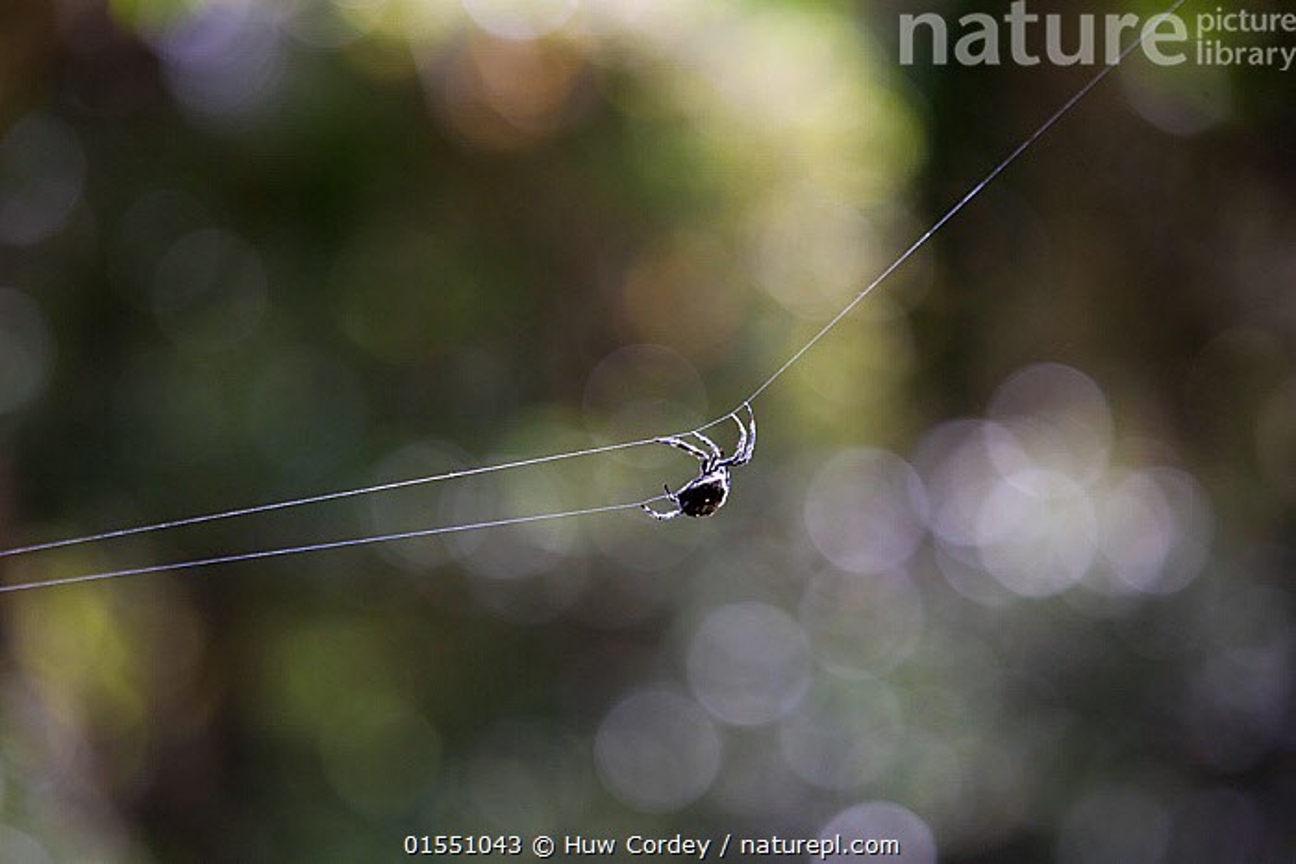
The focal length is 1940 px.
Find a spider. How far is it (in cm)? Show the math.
Pixel: (710, 472)
Endpoints: (669, 518), (754, 415)
Size in pixels = √((754 − 669)² + (518 − 415)²) = 134 px
True size ≈ 3.5 cm
Depth = focal length × true size ÷ size in pixels = 1940 × 3.5 ÷ 134 = 50.7 cm
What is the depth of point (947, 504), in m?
0.78
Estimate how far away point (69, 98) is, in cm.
58.9
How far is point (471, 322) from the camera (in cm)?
62.0
